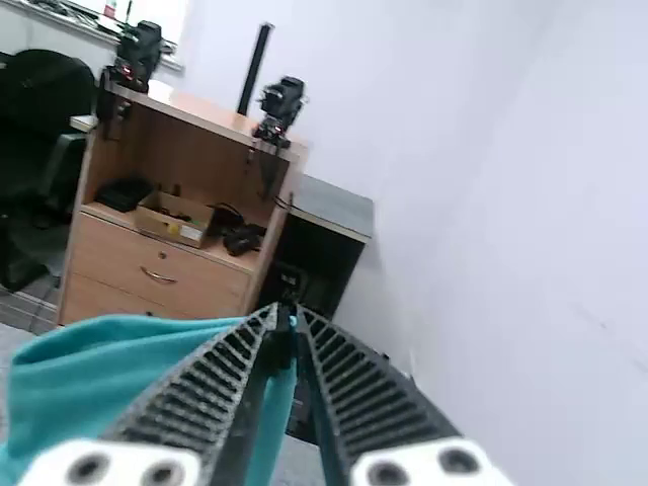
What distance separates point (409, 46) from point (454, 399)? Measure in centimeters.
105.0 cm
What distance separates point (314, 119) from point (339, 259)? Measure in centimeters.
49.0 cm
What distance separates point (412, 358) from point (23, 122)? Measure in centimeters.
139.2 cm
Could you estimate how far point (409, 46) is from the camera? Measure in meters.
1.454 m
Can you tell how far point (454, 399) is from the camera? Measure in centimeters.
108.7 cm
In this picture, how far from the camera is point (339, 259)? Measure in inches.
56.2 in
